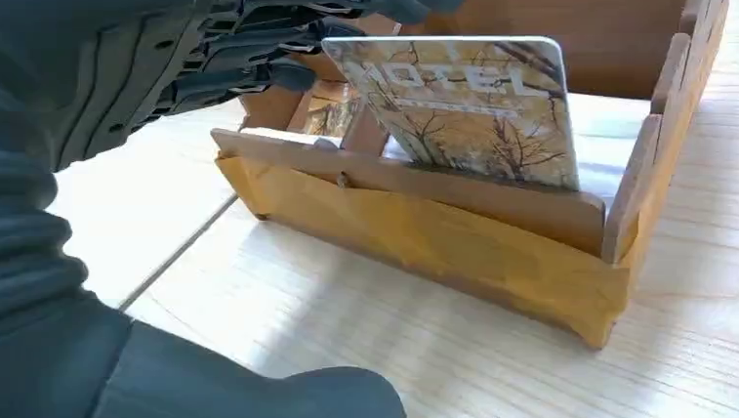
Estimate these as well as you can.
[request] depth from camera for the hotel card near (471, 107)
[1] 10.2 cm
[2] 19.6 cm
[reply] 1
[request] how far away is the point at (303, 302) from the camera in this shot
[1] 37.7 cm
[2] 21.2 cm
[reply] 2
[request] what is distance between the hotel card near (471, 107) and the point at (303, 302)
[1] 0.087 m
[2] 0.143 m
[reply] 2
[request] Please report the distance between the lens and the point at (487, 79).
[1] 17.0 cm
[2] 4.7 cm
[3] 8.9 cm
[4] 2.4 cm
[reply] 3
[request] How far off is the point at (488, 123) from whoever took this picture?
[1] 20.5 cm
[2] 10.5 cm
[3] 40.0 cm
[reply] 2
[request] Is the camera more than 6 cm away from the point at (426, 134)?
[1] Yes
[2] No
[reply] 1
